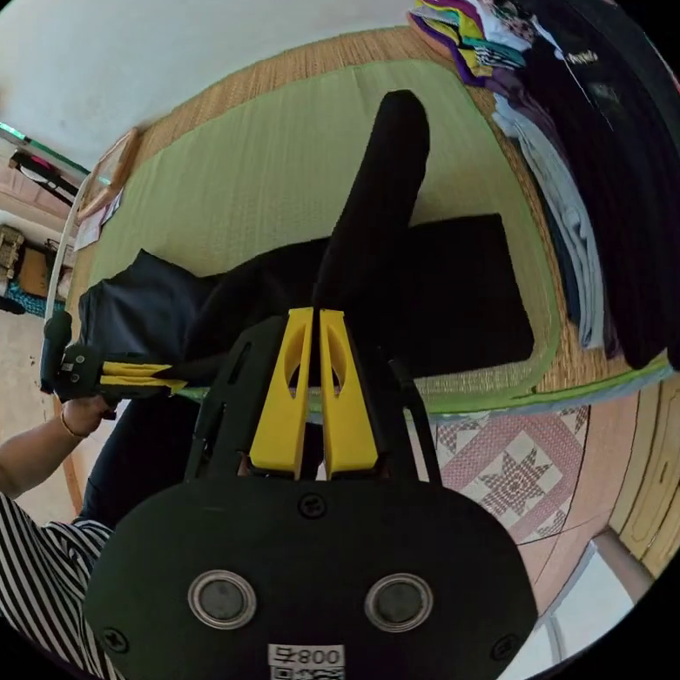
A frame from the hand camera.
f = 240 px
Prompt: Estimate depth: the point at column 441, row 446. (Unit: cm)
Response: Its depth is about 92.6 cm.

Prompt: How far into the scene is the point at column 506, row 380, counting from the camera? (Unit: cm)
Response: 30.4 cm.

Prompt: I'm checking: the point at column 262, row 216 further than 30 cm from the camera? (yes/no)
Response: yes

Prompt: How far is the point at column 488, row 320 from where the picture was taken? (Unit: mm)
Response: It's 307 mm away.

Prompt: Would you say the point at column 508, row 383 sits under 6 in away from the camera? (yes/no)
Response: no

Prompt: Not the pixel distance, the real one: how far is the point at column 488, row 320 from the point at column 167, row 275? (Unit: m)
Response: Somewhere around 0.618 m.

